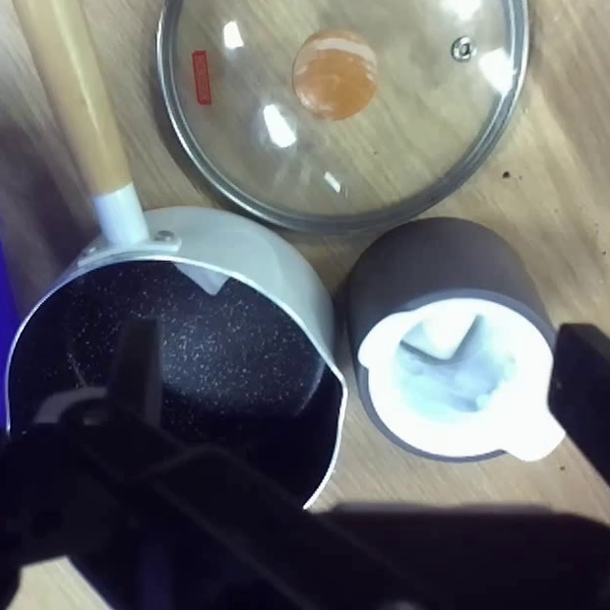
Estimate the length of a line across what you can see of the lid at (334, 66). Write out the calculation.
Physical span ≈ 17.6 cm
Endpoints: (159, 66), (523, 66)
Apparent span = 523 − 159 = 364 px
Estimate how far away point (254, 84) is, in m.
0.36
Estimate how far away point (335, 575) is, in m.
0.07
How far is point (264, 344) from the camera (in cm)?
41.4
